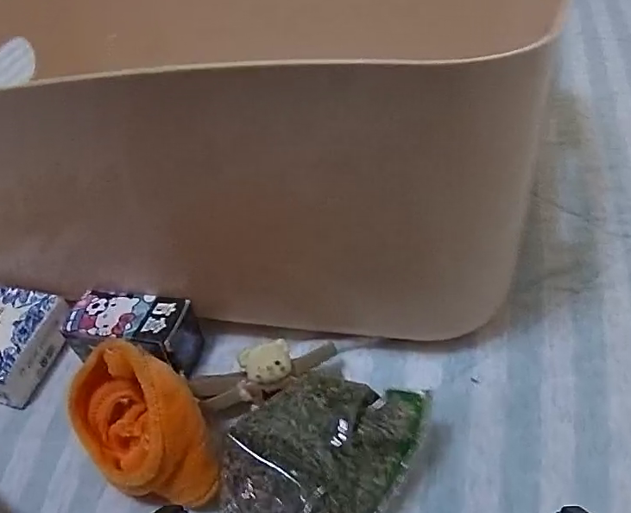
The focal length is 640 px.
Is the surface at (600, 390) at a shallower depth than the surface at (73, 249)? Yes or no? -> Yes
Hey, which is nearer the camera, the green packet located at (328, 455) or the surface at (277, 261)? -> The green packet located at (328, 455).
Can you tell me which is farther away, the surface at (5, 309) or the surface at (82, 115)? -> It's the surface at (5, 309).
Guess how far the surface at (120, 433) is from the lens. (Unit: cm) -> I'd say 20.4 cm.
